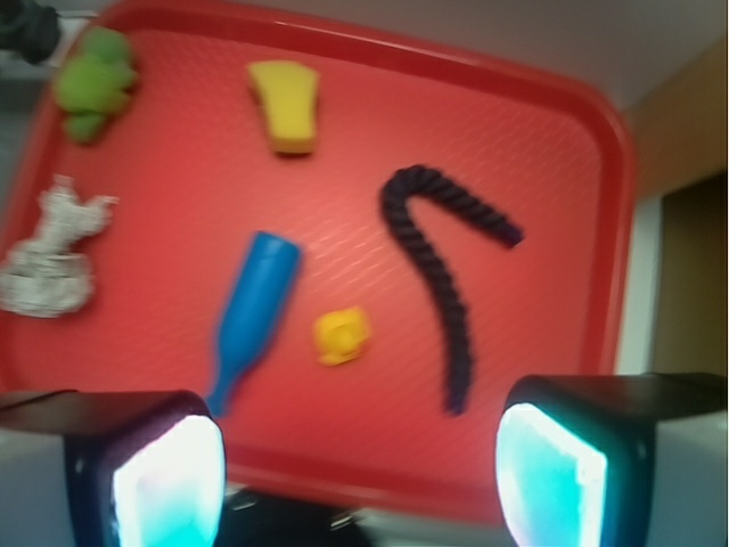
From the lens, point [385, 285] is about 25.3 cm away.
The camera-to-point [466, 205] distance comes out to 25.0 cm.
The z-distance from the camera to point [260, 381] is 24.3 cm.
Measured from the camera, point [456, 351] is 23.8 cm away.
